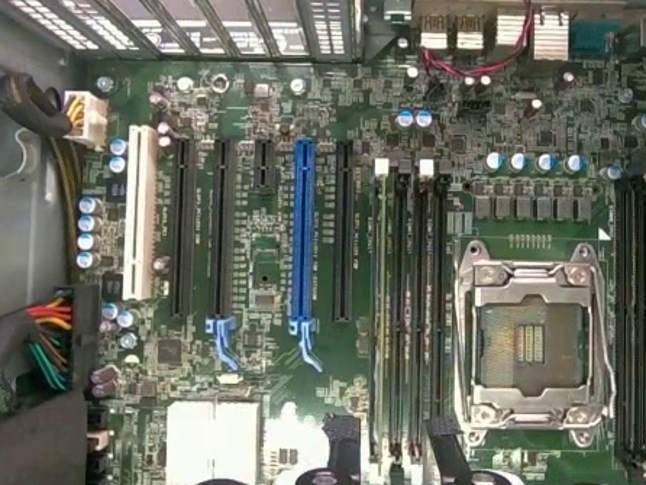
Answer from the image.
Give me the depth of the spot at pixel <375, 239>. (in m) 0.292 meters
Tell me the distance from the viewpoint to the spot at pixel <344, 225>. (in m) 0.293 meters
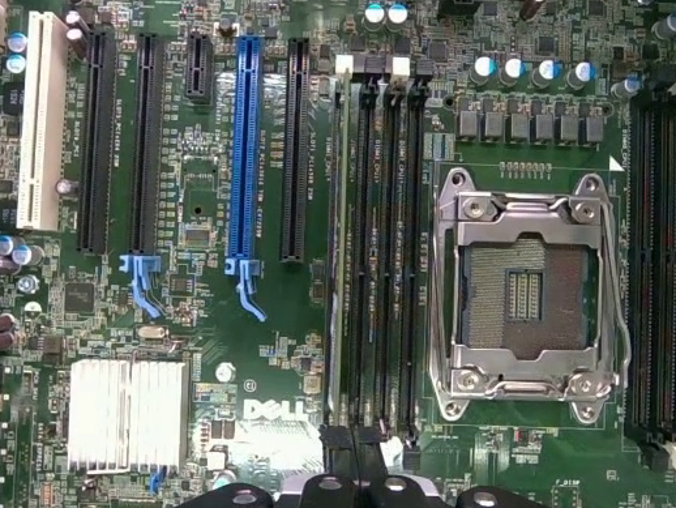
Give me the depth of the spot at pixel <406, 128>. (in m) 0.215 meters
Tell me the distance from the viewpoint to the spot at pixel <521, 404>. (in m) 0.213 meters
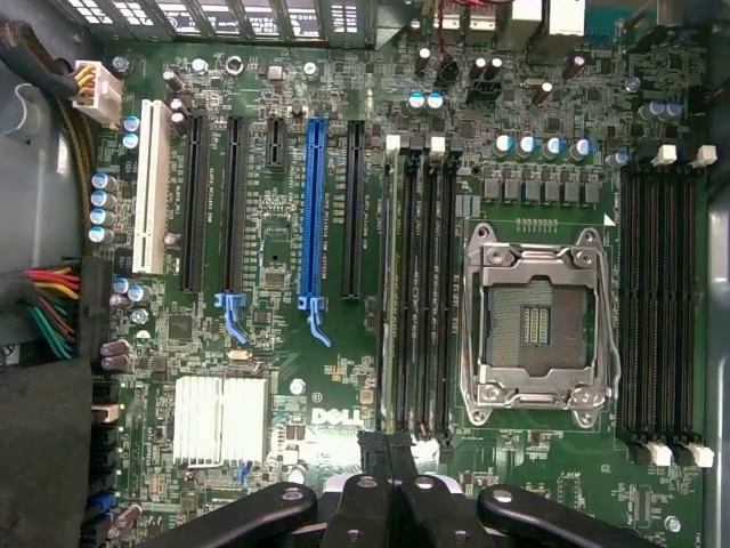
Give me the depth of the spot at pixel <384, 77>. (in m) 0.238 meters
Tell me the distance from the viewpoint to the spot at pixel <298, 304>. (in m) 0.222 meters
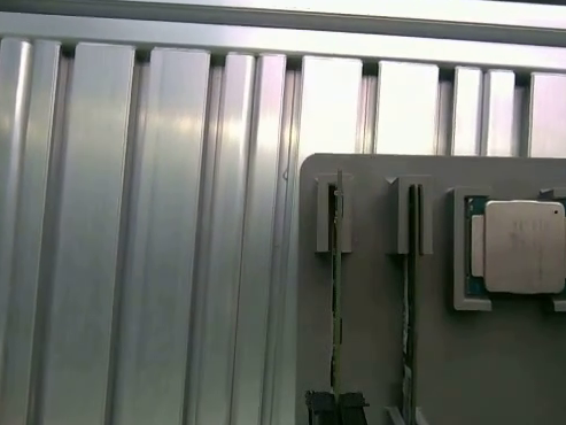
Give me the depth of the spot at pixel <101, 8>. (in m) 0.250 meters
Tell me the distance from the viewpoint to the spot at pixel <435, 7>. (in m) 0.237 meters
